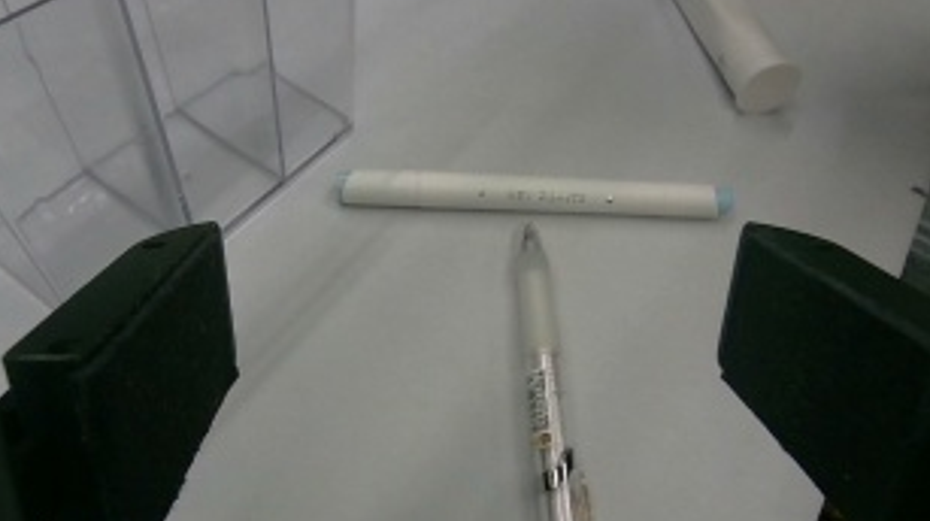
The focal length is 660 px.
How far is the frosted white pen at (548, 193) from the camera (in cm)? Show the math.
Physical span: about 14.5 cm
Endpoints: (340, 186), (730, 200)
Span in pixels = sqrt((730 - 340)^2 + (200 - 186)^2) = 390 px
Distance from the camera = focal length * physical span / span in pixels = 660 * 14.5 / 390 = 24.5 cm
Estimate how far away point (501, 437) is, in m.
0.196
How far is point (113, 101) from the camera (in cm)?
15.5
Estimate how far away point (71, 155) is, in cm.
15.4
